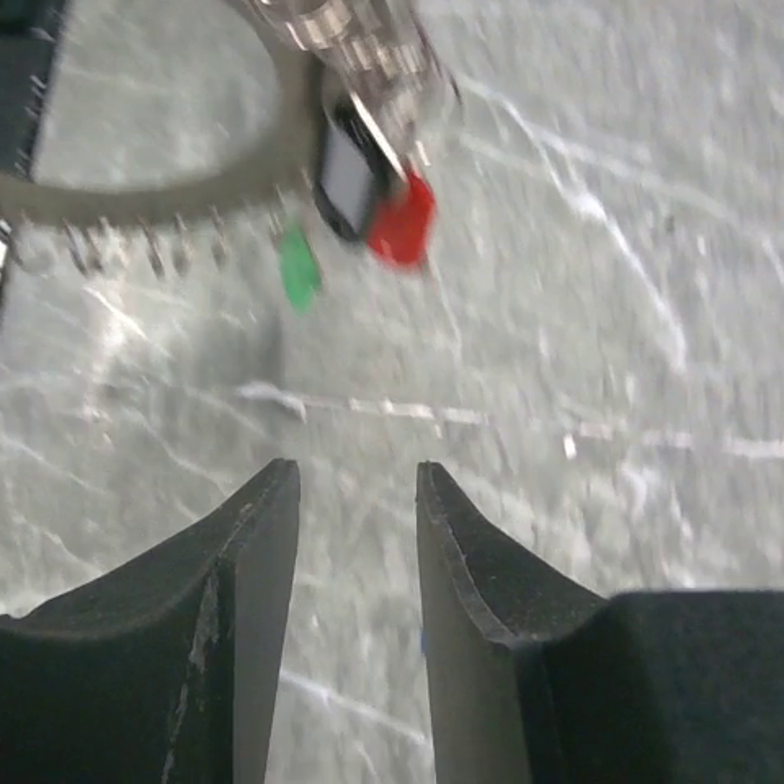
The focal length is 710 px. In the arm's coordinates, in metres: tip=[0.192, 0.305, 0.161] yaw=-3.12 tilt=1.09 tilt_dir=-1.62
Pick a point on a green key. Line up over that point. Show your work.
Green key: pixel (302, 281)
Where the gripper would land: (319, 512)
Offset right in the image ≈ -0.010 m
Offset up in the image ≈ 0.103 m
Image right, in the arm's axes = (cos(yaw), sin(yaw)) = (cos(-3.12), sin(-3.12)) = (-1.000, -0.022)
Image up, in the arm's axes = (-sin(yaw), cos(yaw)) = (0.022, -1.000)
Move = offset right × image right + offset up × image up = -0.010 × (-1.000, -0.022) + 0.103 × (0.022, -1.000) = (0.012, -0.103) m
Goal = tip + move = (0.192, 0.305) + (0.012, -0.103) = (0.204, 0.202) m
Length of the move = √(0.012² + (-0.103)²) = 0.104 m
Lined up to begin with (within 0.02 m)? 0.104 ≥ 0.02, so no
